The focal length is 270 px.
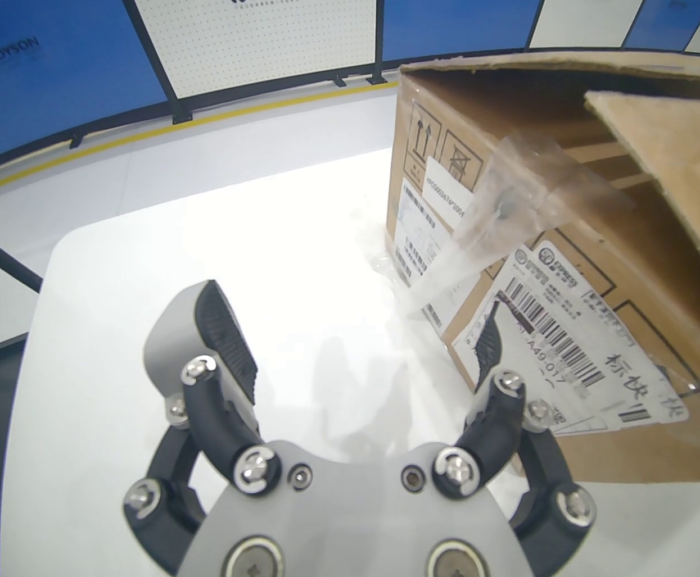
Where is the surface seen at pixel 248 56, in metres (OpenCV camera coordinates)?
(-0.684, -1.548, 1.719)

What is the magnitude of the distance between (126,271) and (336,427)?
28.5cm

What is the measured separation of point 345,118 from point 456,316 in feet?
6.491

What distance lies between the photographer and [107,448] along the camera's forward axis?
0.656 feet

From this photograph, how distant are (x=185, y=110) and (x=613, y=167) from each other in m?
2.450

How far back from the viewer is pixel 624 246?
0.278 ft

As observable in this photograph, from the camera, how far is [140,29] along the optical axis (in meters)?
1.406

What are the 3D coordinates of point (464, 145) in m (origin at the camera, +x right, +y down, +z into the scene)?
(0.060, -0.076, 0.138)

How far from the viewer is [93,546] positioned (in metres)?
0.165

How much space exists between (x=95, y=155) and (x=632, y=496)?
2572 millimetres

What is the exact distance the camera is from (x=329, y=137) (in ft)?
5.429

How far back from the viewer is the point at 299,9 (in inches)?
63.13

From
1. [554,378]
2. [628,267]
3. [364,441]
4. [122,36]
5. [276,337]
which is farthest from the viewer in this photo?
[122,36]

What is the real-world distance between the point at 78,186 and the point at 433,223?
214.9 cm

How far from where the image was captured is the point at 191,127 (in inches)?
70.11

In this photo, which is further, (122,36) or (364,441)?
(122,36)

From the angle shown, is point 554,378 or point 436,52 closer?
point 554,378

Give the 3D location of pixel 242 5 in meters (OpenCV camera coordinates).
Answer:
(-0.656, -1.700, 1.500)

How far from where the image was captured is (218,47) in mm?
1629

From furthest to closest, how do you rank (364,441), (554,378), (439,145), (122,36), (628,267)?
(122,36), (364,441), (439,145), (554,378), (628,267)

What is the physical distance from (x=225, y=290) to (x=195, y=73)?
2.191 meters

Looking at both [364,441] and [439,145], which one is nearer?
[439,145]

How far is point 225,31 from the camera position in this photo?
1573 millimetres
